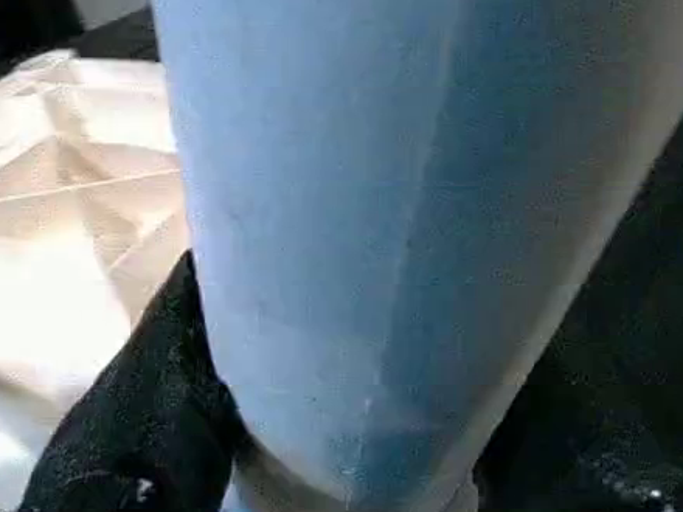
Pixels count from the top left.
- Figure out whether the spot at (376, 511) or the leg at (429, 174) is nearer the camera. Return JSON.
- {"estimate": "leg at (429, 174)"}
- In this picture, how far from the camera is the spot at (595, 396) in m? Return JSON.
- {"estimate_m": 0.074}
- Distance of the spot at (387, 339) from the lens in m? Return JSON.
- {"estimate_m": 0.061}
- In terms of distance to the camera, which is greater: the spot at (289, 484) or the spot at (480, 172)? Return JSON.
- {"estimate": "spot at (289, 484)"}
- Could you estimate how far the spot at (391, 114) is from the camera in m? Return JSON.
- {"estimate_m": 0.046}
